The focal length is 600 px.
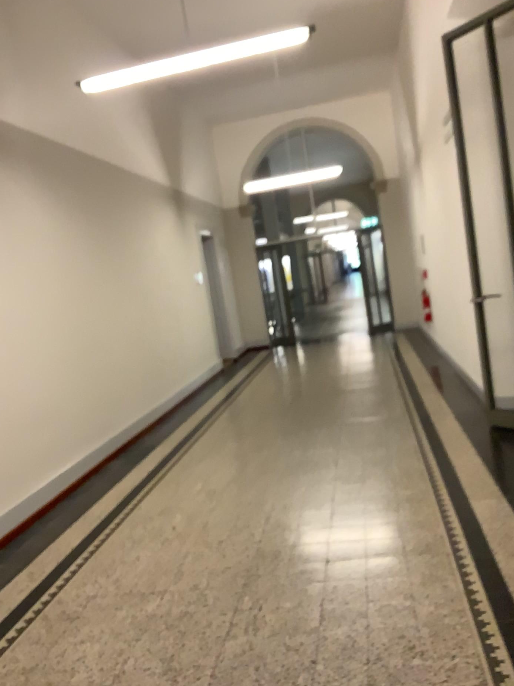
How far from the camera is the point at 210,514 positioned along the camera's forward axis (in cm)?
393

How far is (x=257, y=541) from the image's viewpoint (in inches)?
134

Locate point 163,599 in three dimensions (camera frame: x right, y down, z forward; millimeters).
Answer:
(-453, 1250, 2929)

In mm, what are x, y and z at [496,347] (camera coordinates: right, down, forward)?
(1875, 35, 4688)

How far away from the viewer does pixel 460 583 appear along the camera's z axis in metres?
2.66

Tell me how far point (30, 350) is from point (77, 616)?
2342 mm

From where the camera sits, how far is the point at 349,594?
2.72m

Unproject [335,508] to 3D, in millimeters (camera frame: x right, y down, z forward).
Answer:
(484, 1015, 3686)

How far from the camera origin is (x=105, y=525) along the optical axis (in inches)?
158

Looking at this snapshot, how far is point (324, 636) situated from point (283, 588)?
44 cm

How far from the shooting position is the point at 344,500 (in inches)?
149

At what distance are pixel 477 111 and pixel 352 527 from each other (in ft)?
10.7

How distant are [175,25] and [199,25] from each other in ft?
0.51

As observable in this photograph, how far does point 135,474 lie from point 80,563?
4.95 ft

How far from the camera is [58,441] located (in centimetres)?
486

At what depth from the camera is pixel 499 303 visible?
4544 mm

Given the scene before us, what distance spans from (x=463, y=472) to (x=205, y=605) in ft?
6.46

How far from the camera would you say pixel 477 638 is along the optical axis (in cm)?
228
